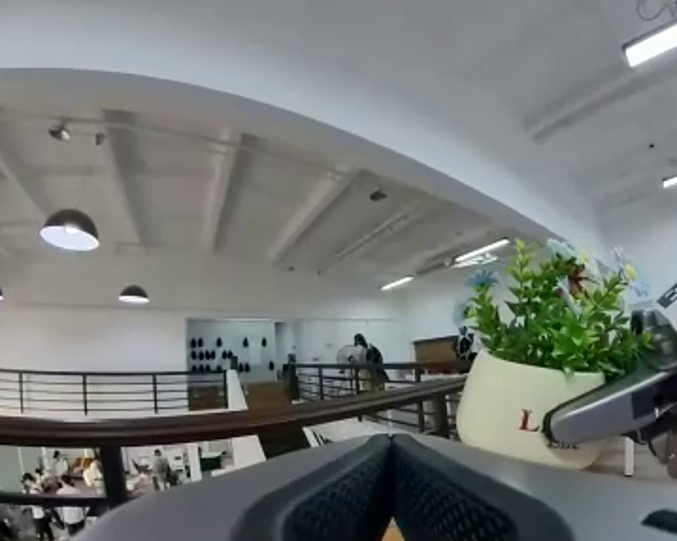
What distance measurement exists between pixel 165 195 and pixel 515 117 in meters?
5.009

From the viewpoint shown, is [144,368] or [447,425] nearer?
[447,425]

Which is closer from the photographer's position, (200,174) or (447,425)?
(447,425)

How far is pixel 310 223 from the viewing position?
5.163 m

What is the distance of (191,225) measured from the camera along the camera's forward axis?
5265 mm

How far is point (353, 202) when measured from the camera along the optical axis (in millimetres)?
4734

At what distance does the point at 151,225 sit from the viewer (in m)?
5.012

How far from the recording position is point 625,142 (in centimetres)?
253.3

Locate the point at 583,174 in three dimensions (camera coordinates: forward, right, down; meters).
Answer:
(3.249, 3.601, -1.571)

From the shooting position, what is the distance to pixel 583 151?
286.5 cm

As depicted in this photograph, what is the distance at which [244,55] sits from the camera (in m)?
1.103

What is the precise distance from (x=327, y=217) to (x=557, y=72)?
405.2 cm

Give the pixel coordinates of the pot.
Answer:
(519, 398)

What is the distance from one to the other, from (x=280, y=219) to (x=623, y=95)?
5.458 m

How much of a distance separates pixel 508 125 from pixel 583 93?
3.379ft

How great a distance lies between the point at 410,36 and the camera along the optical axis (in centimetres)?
185.1

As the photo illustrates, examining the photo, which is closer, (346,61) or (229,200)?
(346,61)

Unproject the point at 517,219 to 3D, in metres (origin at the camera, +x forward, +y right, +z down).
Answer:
(2.029, 1.444, -0.449)
